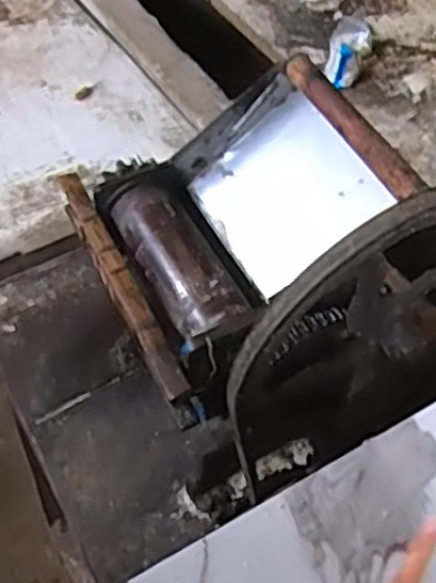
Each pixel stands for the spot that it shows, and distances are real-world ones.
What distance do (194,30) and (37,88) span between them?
79.5cm

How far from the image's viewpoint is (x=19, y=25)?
1.173 meters

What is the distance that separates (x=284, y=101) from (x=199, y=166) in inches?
3.62

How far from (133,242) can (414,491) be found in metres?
0.268

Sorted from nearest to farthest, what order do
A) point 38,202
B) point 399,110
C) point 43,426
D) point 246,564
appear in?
point 246,564 → point 43,426 → point 38,202 → point 399,110

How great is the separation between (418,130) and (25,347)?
603mm

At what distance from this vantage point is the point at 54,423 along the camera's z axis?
734 mm

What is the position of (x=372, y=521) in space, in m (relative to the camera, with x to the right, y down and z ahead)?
(0.091, 0.133, 0.451)

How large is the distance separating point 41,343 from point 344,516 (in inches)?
16.72

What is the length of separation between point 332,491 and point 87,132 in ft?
2.238

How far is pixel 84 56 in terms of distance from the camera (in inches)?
43.84

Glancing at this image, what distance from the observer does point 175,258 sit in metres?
0.545

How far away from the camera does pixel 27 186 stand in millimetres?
942

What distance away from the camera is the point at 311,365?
540 mm

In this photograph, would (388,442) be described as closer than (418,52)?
Yes

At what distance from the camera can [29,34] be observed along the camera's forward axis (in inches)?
45.17

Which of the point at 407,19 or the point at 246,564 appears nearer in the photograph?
the point at 246,564

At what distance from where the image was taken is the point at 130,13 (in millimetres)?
1158

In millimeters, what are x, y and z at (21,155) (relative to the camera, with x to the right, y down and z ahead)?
(-266, -184, 964)

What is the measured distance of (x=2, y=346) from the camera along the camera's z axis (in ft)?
2.550

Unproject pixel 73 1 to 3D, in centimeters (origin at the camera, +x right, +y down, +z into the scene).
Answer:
(-25.8, -51.1, 121.9)

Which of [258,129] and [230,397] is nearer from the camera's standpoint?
[230,397]

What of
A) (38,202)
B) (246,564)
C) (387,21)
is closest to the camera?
(246,564)
